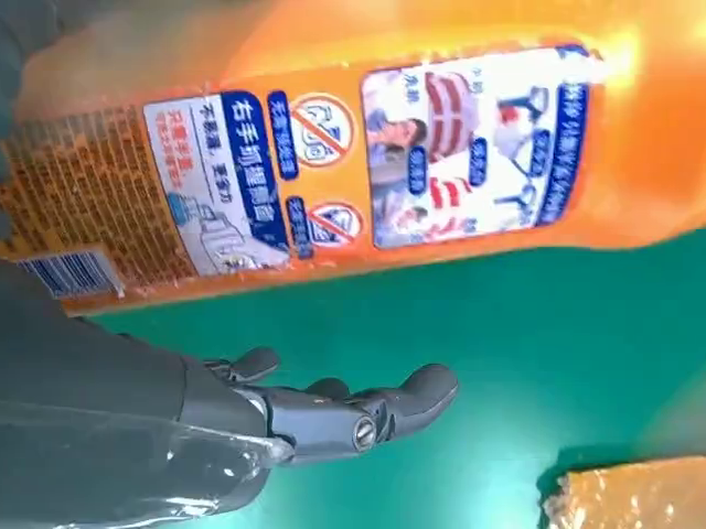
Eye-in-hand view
What's the range from the camera to the surface at <686, 427> (centimeters)? Leave out the unit.
27.1
How far from the surface at <664, 496> is the surface at <602, 506> (centimeters)? Leave out the unit.
3.7
Taking depth into account, what's the distance between the surface at <599, 498> and the surface at <686, 427> (centimeters)? Leave out the unit.
6.4
what is distance of the surface at <599, 498> to the camera
Give it in centimeters. Leave out the unit.
28.5
What depth does the camera see the surface at <632, 463> at (centimeters)? Leave out the unit.
28.3
